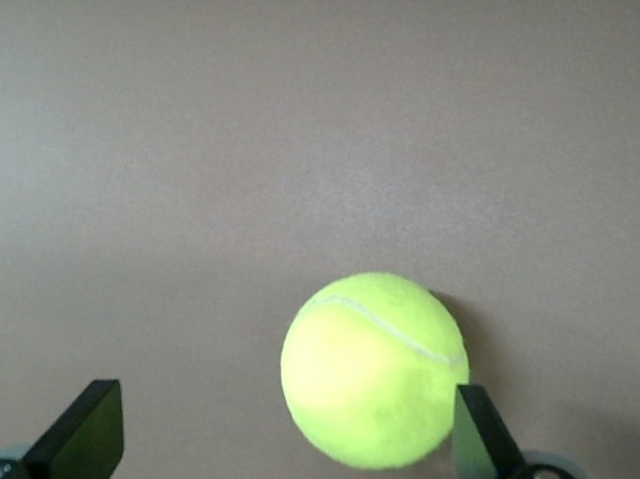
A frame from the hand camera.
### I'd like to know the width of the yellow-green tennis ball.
6.4 cm

